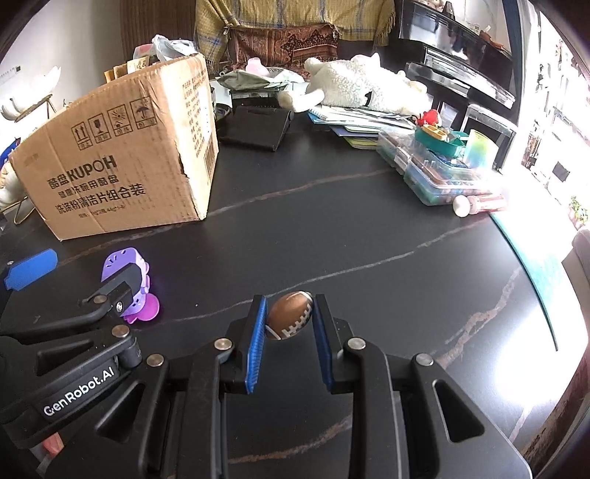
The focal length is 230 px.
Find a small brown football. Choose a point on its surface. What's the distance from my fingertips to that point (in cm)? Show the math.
Where the fingertips would meet: pixel (290, 302), depth: about 12.9 cm
Small brown football: pixel (290, 313), depth: about 10.8 cm
Ahead = object depth - fingertip depth = 10.8 - 12.9 = -2.1 cm
Right of the fingertips: about 0.0 cm
Down from the fingertips: about 0.0 cm
Straight-line distance = sqrt(ahead^2 + right^2 + down^2) = sqrt((-2.1)^2 + 0.0^2 + 0.0^2) = 2.1 cm
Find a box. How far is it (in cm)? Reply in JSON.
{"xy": [128, 157], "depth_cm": 14.1}
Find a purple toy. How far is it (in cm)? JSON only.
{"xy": [144, 308], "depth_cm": 14.5}
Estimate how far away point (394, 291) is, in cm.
17.0
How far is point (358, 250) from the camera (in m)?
0.197
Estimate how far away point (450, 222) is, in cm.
22.6
